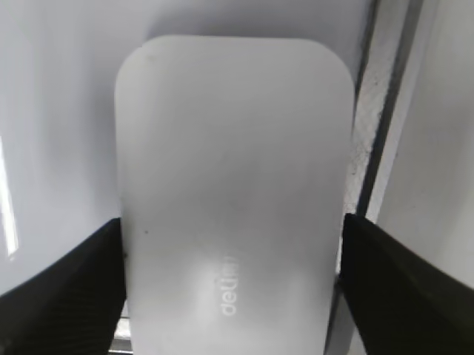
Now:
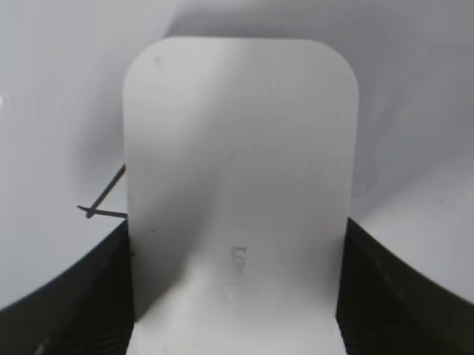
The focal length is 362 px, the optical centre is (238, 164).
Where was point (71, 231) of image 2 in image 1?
out of view
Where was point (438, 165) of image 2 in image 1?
out of view
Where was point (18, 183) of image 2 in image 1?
out of view
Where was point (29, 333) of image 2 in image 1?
on the gripper
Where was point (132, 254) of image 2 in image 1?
on the gripper
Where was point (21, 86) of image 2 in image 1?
out of view
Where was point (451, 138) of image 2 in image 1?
out of view
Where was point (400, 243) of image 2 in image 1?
out of view
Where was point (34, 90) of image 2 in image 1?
out of view
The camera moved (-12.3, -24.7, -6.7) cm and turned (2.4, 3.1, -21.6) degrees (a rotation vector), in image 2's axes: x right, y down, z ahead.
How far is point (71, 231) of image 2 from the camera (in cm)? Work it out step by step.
In image 1: out of view, so can't triangulate
Depth ≈ 16.0 cm
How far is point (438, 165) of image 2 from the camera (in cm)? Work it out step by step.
In image 1: out of view, so can't triangulate
Depth ≈ 13.3 cm
